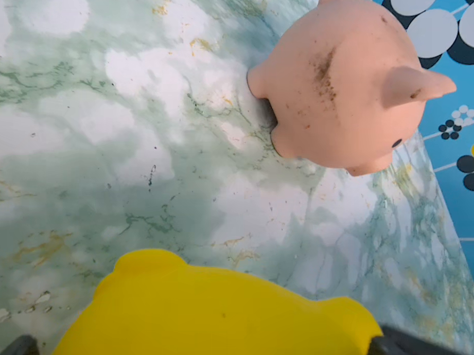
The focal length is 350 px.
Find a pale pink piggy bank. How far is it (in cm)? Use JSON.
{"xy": [348, 87], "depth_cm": 21.7}
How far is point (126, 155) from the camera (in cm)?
17.4
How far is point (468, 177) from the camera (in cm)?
57.9
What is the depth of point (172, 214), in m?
0.182
